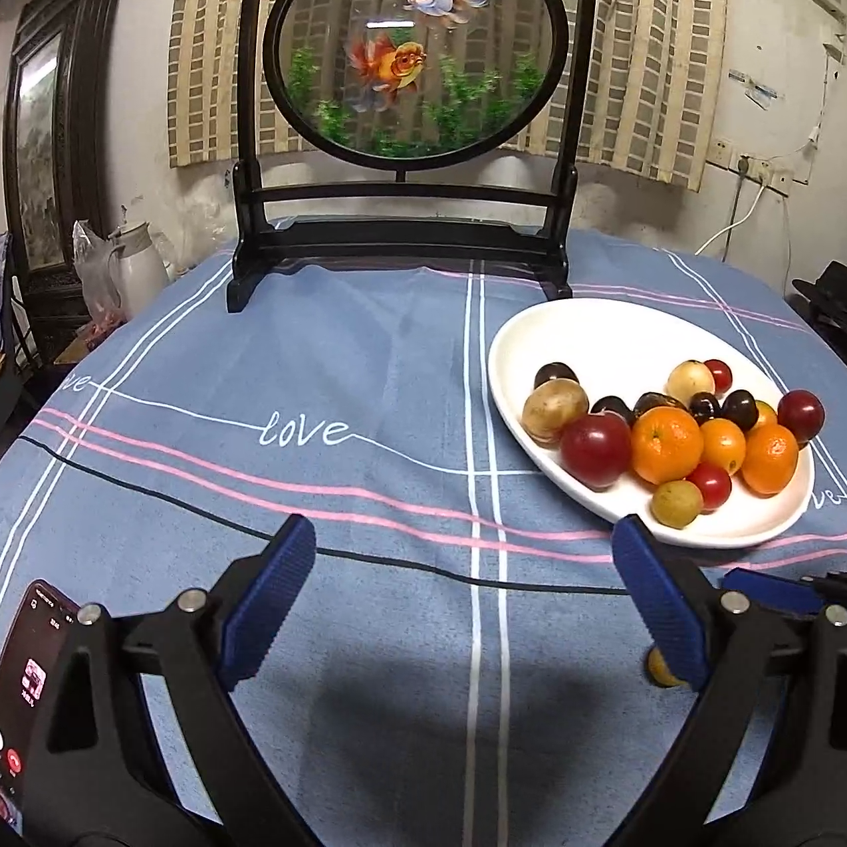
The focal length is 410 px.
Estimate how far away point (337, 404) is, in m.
0.261
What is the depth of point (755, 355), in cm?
35.5
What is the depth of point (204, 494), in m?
0.196
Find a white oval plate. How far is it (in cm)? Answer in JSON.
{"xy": [622, 350], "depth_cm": 33.0}
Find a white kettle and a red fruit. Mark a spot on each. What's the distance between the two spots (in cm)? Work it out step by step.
White kettle: pixel (138, 275), depth: about 64.4 cm
Red fruit: pixel (596, 443), depth: about 20.1 cm
Offset in the image plane: about 82.3 cm
Depth offset = 64.4 - 20.1 = 44.3 cm
Straight-line distance = sqrt(offset in the image plane^2 + depth offset^2) = sqrt(82.3^2 + 44.3^2) = 93.5 cm
